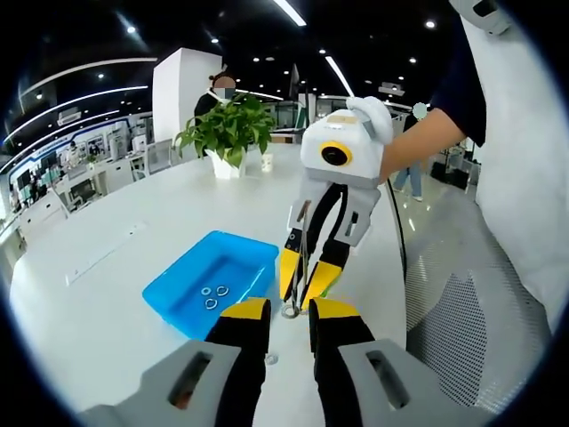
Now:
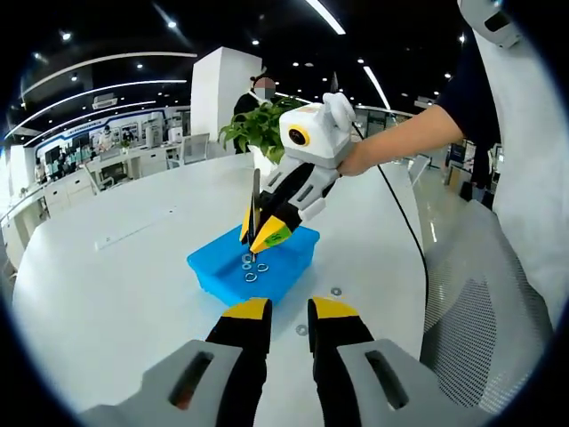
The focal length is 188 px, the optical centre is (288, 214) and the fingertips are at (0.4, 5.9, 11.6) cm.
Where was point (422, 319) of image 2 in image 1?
[404, 320]
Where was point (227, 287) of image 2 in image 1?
[187, 317]
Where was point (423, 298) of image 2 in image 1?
[403, 298]
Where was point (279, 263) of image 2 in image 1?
[239, 284]
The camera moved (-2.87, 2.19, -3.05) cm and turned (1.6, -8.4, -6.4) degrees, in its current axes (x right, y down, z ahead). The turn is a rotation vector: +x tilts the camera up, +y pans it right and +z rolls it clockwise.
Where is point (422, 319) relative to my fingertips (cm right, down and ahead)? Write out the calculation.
In image 1: (404, 320)
Lens distortion: too large to triangulate
Depth: about 18.1 cm
Right of the camera: about 18.8 cm
Down from the camera: about 14.7 cm
From the fingertips = (right, down, depth) - fingertips = (18.8, 14.7, 18.1) - (0.4, 5.9, 11.6) = (18.4, 8.8, 6.5) cm
If I closed now, would that point be between the fingertips? no
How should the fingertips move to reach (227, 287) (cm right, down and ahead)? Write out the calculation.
In image 1: (187, 317)
Lens distortion: too large to triangulate
Depth: about 17.9 cm
Right of the camera: about -6.4 cm
Down from the camera: about 7.7 cm
From the fingertips = (right, down, depth) - fingertips = (-6.4, 7.7, 17.9) - (0.4, 5.9, 11.6) = (-6.8, 1.8, 6.3) cm
If I closed now, would that point be between the fingertips? no
